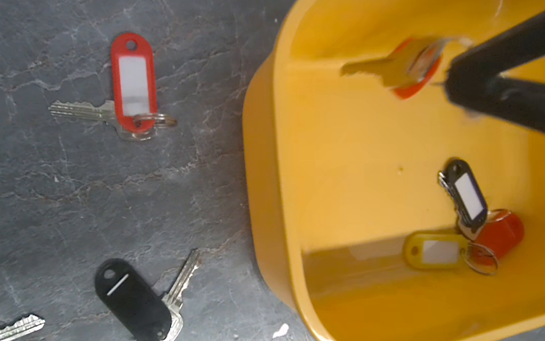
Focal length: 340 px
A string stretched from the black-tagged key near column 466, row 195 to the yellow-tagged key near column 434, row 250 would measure forty-four millimetres.
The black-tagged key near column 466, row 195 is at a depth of two hundred seventy-two millimetres.
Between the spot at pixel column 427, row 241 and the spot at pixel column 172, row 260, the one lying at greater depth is the spot at pixel column 427, row 241.
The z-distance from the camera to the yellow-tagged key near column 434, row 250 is two hundred fifty-seven millimetres.
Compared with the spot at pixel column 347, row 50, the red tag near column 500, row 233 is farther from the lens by sixty-one millimetres.
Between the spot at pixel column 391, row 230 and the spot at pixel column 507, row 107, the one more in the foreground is the spot at pixel column 507, row 107.
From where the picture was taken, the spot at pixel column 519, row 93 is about one hundred fifty-two millimetres away.
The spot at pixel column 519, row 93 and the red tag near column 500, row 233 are one hundred sixty-seven millimetres apart.
